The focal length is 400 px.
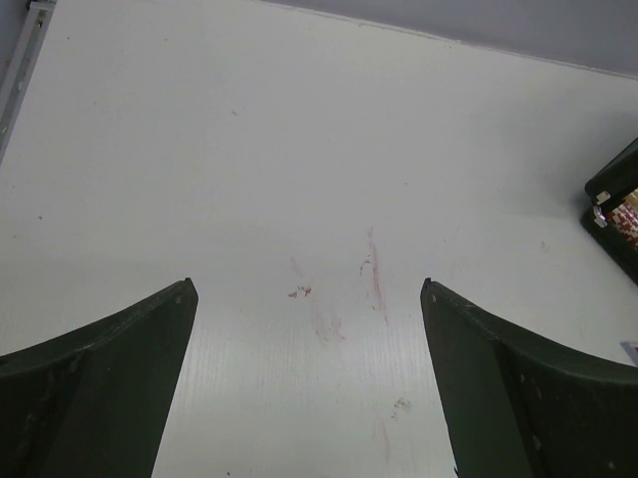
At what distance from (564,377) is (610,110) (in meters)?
0.780

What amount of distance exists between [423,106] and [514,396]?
1.780ft

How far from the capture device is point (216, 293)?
0.400 m

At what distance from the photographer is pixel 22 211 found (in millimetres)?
391

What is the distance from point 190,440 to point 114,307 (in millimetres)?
140

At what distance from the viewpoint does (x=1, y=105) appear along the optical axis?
436mm

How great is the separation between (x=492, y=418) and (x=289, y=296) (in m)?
0.335

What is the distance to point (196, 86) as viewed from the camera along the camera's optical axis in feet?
1.613

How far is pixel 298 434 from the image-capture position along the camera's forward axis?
14.40 inches

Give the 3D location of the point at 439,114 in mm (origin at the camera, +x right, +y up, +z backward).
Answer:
(171, 177, -564)

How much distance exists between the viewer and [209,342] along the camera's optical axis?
1.249 ft

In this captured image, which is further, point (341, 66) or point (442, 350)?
point (341, 66)

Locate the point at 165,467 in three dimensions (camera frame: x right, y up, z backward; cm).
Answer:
(-12.9, -19.2, -33.4)

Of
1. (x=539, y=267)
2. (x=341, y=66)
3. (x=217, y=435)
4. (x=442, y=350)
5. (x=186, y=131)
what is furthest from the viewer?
(x=341, y=66)

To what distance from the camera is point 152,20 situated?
51.8 centimetres

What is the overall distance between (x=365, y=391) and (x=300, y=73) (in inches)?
15.97

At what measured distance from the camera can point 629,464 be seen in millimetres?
52

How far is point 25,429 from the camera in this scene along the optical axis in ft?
0.218

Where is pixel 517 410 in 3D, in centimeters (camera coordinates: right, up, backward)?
(3.8, -3.3, -7.6)

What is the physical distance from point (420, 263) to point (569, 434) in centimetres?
41.1

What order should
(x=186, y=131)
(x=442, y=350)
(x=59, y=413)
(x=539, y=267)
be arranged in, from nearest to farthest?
(x=59, y=413) < (x=442, y=350) < (x=186, y=131) < (x=539, y=267)

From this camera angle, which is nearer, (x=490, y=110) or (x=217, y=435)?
(x=217, y=435)

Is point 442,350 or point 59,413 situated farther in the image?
point 442,350
